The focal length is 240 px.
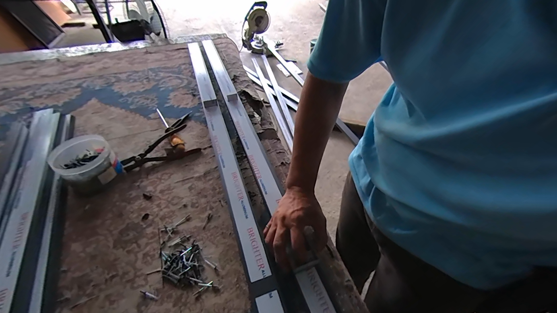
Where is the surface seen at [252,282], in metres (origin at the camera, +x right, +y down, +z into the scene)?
(-0.044, 0.216, 0.408)

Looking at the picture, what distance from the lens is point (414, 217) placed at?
0.35 meters

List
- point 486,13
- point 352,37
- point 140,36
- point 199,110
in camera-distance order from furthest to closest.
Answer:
point 140,36 → point 199,110 → point 352,37 → point 486,13

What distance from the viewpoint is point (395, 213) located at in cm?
41.7

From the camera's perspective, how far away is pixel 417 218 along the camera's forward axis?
0.35 metres

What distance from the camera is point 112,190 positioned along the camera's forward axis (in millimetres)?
575

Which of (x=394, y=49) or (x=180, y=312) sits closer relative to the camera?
(x=394, y=49)

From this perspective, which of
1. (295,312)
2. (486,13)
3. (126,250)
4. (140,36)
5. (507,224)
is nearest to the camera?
(486,13)

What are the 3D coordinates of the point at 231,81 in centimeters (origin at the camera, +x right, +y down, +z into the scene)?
(-18.2, -29.0, 92.6)

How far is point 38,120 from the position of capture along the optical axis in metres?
0.70

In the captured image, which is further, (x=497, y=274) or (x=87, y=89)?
(x=87, y=89)

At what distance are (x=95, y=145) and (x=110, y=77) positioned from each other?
1.826 ft

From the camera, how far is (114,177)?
1.917ft

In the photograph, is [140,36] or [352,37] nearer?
[352,37]

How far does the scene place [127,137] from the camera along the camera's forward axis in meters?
0.72

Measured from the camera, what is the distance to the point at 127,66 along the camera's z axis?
1051mm

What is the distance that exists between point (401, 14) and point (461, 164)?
16.5cm

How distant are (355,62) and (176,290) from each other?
47.8cm

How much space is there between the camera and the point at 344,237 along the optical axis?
0.65 m

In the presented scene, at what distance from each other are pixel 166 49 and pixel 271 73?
1459 mm

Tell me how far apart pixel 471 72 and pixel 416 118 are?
0.12 meters

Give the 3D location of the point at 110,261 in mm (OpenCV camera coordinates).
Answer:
(-324, 202, 460)

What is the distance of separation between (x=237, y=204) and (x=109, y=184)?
32.6 centimetres
